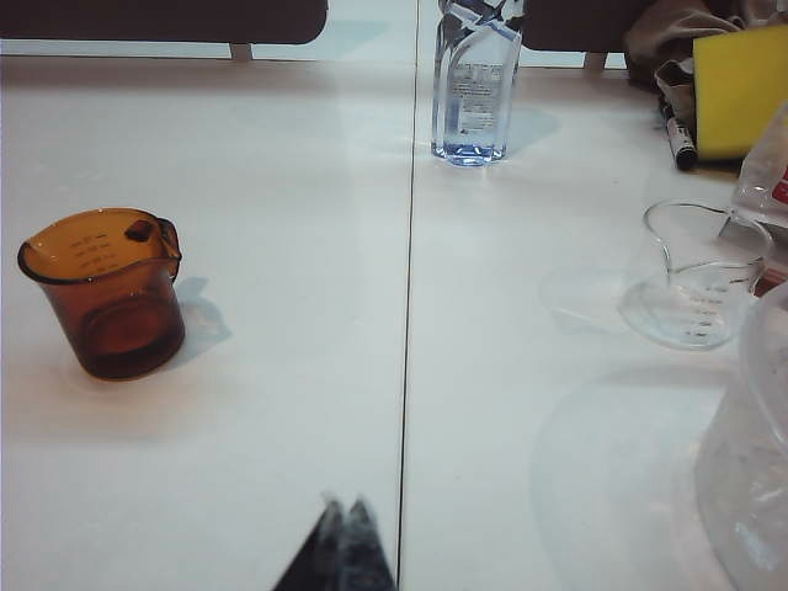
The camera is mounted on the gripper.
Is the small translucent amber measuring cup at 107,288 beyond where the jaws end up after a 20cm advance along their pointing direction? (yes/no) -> no
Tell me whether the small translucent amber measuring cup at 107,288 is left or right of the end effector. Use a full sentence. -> From the hand's current position, the small translucent amber measuring cup at 107,288 is to the left.
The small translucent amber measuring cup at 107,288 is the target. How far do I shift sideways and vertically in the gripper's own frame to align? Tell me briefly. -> You'd move 11.5cm left and 3.8cm down.
